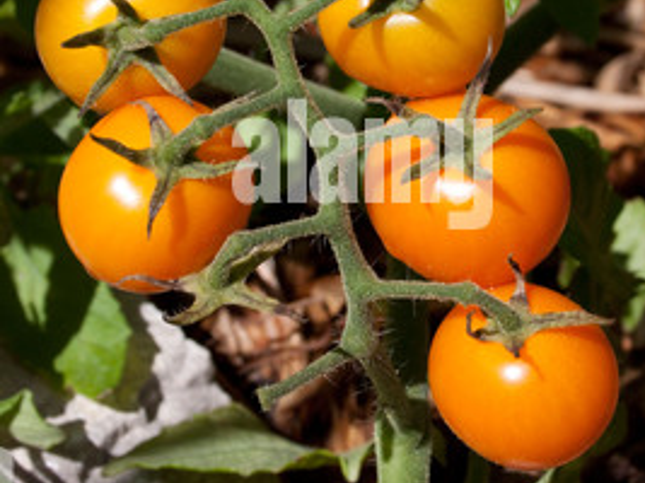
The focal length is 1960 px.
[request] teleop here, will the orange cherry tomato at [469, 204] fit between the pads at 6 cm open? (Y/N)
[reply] Y
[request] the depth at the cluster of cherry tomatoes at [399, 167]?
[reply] 26.6 cm
